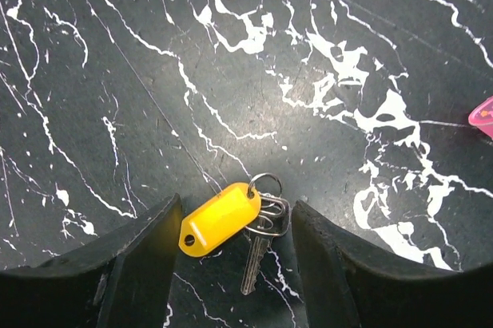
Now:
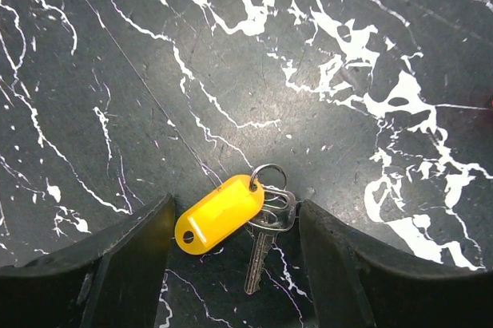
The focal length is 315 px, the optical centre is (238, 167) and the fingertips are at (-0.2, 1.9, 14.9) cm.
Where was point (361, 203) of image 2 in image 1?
[350, 210]
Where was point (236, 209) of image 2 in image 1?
[235, 215]
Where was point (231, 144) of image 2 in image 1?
[230, 153]
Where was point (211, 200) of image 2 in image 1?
[211, 206]
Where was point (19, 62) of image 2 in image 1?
[32, 73]
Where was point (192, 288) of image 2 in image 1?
[191, 288]
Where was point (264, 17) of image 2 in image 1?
[263, 37]
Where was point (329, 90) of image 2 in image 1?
[322, 106]
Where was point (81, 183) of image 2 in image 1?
[88, 188]
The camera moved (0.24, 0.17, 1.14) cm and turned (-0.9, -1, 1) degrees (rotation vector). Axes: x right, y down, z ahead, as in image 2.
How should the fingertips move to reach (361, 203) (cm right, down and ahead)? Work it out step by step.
Match in image 1: (350, 210)
Lens distortion: small
Without the rotation = (350, 210) rotated by (0.9, 1, -1) degrees = (357, 203)
Shift in x = 357 - 361 = -4 px, too small to triangulate
Depth ≈ 15.2 cm
Right of the camera = (x - centre x) · depth / focal length = (361 - 238) · 15.2 / 315 = 5.9 cm
Down from the camera = (y - centre y) · depth / focal length = (203 - 167) · 15.2 / 315 = 1.7 cm
From the fingertips = (right, down, depth) - fingertips = (5.9, 1.7, 15.2) - (-0.2, 1.9, 14.9) = (6.1, -0.2, 0.3) cm
Between the fingers? no
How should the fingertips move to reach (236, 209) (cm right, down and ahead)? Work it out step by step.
Match in image 1: (235, 215)
Lens distortion: small
Without the rotation = (235, 215) rotated by (0.9, 1, -1) degrees = (241, 210)
Shift in x = 241 - 236 = 5 px, too small to triangulate
Depth ≈ 14.7 cm
Right of the camera = (x - centre x) · depth / focal length = (236 - 238) · 14.7 / 315 = -0.1 cm
Down from the camera = (y - centre y) · depth / focal length = (209 - 167) · 14.7 / 315 = 2.0 cm
From the fingertips = (right, down, depth) - fingertips = (-0.1, 2.0, 14.7) - (-0.2, 1.9, 14.9) = (0.1, 0.1, -0.2) cm
Between the fingers? yes
